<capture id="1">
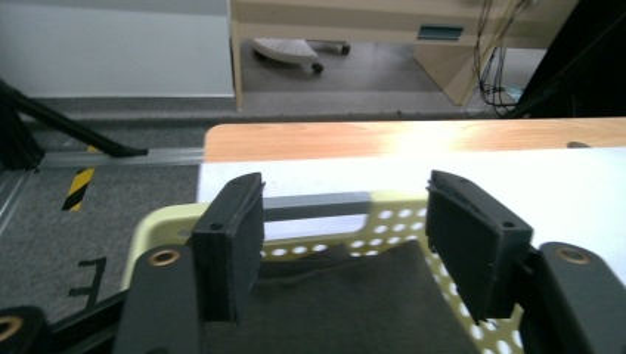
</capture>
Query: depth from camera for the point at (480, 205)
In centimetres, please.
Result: Looks like 8 cm.
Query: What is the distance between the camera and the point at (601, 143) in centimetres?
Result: The point at (601, 143) sits about 50 cm away.
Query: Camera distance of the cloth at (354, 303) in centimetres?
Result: Depth: 19 cm.
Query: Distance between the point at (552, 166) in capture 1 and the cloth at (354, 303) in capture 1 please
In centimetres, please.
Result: Around 37 cm, point to point.
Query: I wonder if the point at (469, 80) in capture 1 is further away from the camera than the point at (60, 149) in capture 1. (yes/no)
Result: Yes
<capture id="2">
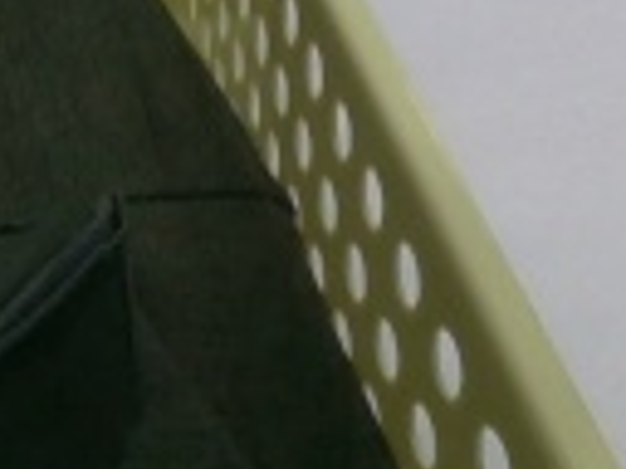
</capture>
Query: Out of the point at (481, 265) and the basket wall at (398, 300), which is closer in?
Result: The point at (481, 265), I think.
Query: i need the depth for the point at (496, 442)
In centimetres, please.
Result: Looks like 12 cm.
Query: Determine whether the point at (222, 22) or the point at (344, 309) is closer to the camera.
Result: the point at (344, 309)
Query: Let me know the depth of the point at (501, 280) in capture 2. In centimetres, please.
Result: About 13 cm from the camera.
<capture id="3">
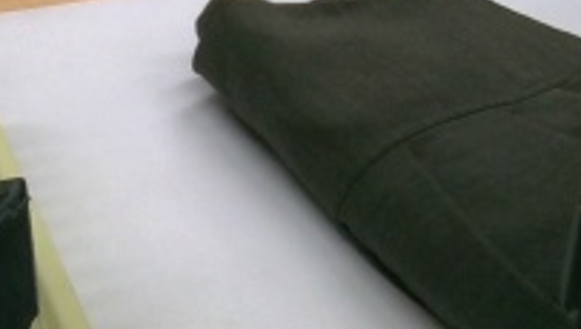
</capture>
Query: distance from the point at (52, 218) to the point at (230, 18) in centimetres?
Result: About 13 cm.
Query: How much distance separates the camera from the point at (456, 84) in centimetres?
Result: Depth: 29 cm.
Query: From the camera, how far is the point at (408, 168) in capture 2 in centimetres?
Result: It's 14 cm away.
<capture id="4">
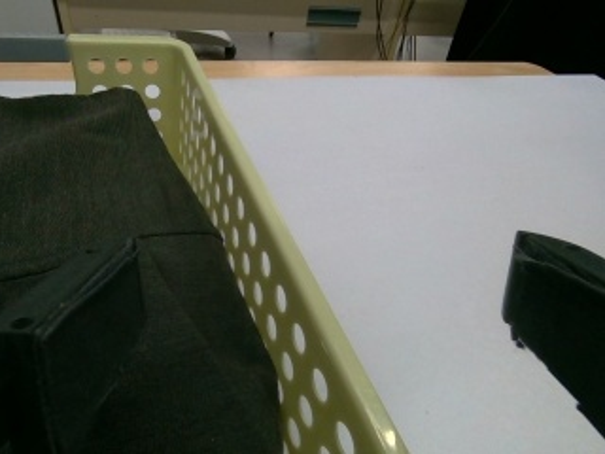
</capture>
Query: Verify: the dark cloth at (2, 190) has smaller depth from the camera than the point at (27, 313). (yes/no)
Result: No
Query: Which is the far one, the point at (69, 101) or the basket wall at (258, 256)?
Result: It would be the point at (69, 101).
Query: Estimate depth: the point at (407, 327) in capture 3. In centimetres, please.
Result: About 24 cm.
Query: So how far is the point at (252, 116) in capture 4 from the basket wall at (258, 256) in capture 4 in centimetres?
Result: 24 cm
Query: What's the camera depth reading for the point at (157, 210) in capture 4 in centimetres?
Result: About 18 cm from the camera.
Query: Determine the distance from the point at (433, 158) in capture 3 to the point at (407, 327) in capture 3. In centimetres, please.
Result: roughly 7 cm
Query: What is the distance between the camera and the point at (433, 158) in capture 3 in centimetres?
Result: The camera is 25 cm from the point at (433, 158) in capture 3.
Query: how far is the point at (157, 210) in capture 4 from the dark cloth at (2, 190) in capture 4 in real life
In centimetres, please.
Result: Around 6 cm, point to point.
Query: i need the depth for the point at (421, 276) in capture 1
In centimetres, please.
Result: Estimated at 21 cm.
